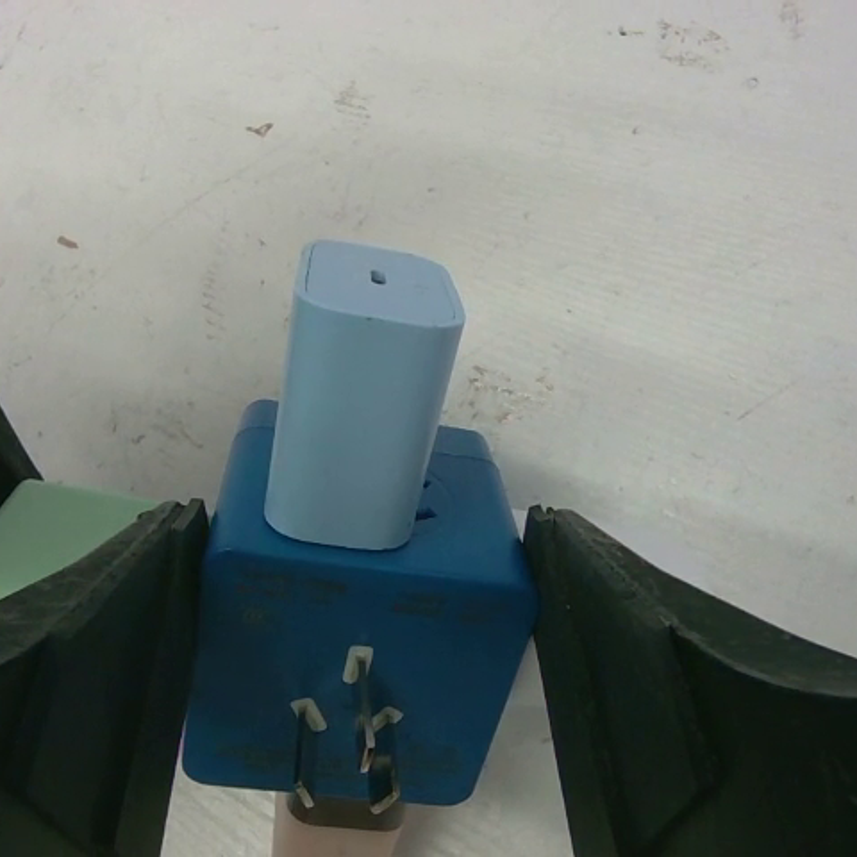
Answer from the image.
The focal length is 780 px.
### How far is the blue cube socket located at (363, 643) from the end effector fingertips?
About 24mm from the blue cube socket located at (363, 643).

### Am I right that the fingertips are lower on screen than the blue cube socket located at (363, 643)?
No.

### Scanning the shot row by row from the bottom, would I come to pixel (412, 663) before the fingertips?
Yes.

